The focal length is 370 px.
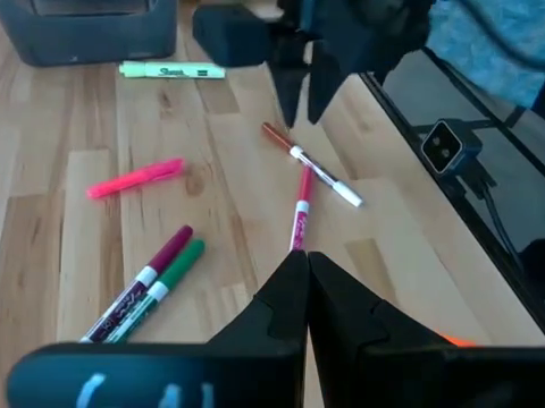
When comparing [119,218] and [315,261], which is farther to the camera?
[119,218]

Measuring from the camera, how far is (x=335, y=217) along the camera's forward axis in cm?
34.1

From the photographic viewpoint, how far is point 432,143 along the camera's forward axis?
0.389 meters

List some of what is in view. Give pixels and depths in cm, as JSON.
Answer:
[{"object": "maroon marker", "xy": [147, 275], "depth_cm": 26.9}, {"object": "light-green highlighter", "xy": [173, 69], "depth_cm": 44.0}, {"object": "pink highlighter", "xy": [134, 179], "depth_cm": 33.0}]

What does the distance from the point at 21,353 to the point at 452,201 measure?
0.386m

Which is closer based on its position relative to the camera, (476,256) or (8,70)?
(476,256)

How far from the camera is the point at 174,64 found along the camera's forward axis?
1.456 feet

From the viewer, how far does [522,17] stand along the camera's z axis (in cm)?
193.8

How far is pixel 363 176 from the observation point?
382mm

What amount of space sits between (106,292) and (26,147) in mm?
179

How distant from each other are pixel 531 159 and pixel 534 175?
0.433 feet

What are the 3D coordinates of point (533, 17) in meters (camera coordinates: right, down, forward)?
(1.359, -0.974, 1.882)

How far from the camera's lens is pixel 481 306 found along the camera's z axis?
30.0 centimetres

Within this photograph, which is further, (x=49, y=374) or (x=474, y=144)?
(x=474, y=144)

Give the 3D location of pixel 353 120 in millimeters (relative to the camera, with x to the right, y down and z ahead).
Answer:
(98, -100, 441)

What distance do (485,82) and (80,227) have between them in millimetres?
2572

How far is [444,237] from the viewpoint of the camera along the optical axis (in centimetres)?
34.3

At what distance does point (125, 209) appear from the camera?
1.038ft
